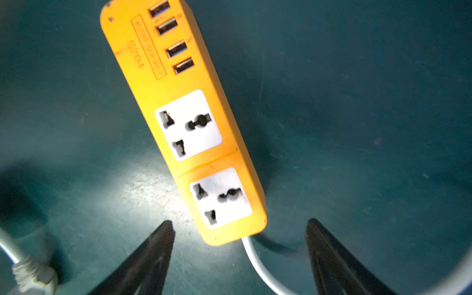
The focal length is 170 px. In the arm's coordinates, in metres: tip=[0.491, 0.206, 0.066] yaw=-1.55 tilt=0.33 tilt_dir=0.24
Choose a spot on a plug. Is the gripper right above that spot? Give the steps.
Plug: pixel (185, 119)
Where the gripper would land: (238, 214)
Error right in the picture ~ -0.034 m
Error up in the picture ~ 0.061 m
Picture right, in the arm's axes = (cos(yaw), sin(yaw)) = (cos(-1.55), sin(-1.55)) = (0.021, -1.000)
Picture up, in the arm's axes = (-sin(yaw), cos(yaw)) = (1.000, 0.021)
Move = error right * picture right + error up * picture up = -0.034 * (0.021, -1.000) + 0.061 * (1.000, 0.021) = (0.060, 0.035) m
Target = tip + move = (0.491, 0.206) + (0.060, 0.035) = (0.551, 0.241) m
Length of the move = sqrt(0.060**2 + 0.035**2) = 0.069 m
Lined up (within 0.02 m)? 0.069 >= 0.02, so no
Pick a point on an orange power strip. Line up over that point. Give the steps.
Orange power strip: pixel (151, 31)
Where the gripper would land: (238, 214)
Error right in the picture ~ -0.050 m
Error up in the picture ~ 0.106 m
Picture right, in the arm's axes = (cos(yaw), sin(yaw)) = (cos(-1.55), sin(-1.55)) = (0.021, -1.000)
Picture up, in the arm's axes = (-sin(yaw), cos(yaw)) = (1.000, 0.021)
Move = error right * picture right + error up * picture up = -0.050 * (0.021, -1.000) + 0.106 * (1.000, 0.021) = (0.105, 0.052) m
Target = tip + move = (0.491, 0.206) + (0.105, 0.052) = (0.596, 0.258) m
Length of the move = sqrt(0.105**2 + 0.052**2) = 0.117 m
Lined up before the move (within 0.02 m)? 0.117 >= 0.02, so no
